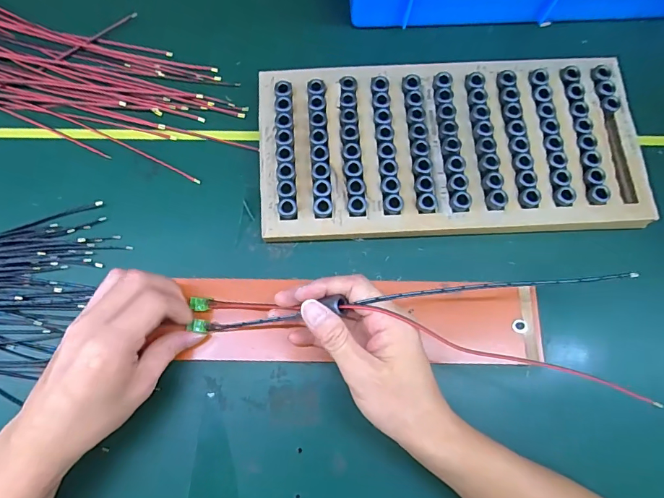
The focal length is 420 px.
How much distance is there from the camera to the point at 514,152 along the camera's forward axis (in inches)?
15.41

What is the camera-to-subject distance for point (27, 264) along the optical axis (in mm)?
372

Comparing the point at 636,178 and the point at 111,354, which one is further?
the point at 636,178

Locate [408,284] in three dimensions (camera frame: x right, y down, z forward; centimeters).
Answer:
(7.0, 3.3, 38.3)

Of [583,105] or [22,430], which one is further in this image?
[583,105]

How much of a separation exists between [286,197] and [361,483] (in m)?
0.248

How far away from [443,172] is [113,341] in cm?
30.8

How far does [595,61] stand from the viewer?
16.53 inches

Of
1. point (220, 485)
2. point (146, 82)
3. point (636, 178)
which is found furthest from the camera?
point (146, 82)

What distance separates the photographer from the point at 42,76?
427 millimetres

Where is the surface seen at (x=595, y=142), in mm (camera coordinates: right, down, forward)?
(241, -98, 390)

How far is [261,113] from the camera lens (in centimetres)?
40.7

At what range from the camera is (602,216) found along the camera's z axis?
384mm

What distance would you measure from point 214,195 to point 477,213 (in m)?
0.249

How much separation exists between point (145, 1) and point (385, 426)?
0.496m

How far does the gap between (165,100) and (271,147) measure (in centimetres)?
13.0

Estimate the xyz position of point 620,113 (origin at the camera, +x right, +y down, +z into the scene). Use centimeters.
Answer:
(27.8, -13.1, 41.3)

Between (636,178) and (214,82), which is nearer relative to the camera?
(636,178)

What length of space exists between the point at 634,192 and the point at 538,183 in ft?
0.289

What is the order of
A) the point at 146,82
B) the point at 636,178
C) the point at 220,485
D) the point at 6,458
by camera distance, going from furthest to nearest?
the point at 146,82, the point at 636,178, the point at 220,485, the point at 6,458

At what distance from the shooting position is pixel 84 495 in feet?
1.053

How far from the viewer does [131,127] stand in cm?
41.8

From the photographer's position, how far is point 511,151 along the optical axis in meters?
0.392
